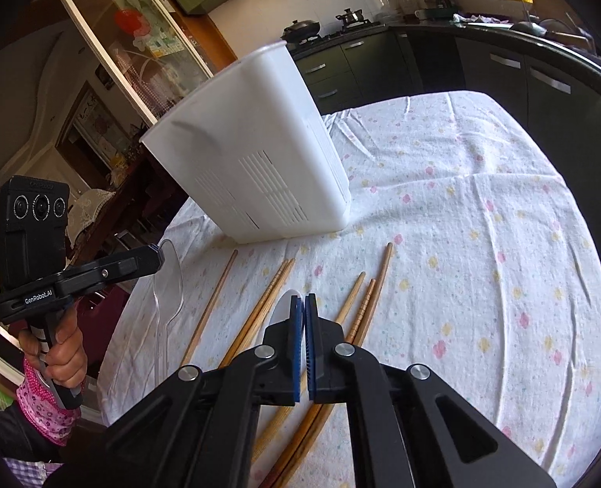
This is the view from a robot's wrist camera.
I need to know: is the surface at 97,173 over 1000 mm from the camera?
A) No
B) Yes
B) Yes
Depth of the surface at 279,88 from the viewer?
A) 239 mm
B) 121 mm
B) 121 mm
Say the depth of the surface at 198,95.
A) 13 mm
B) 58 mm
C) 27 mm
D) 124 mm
D) 124 mm
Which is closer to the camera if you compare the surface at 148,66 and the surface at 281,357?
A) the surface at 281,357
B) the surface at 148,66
A) the surface at 281,357
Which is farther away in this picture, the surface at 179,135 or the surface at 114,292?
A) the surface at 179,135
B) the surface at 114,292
B) the surface at 114,292
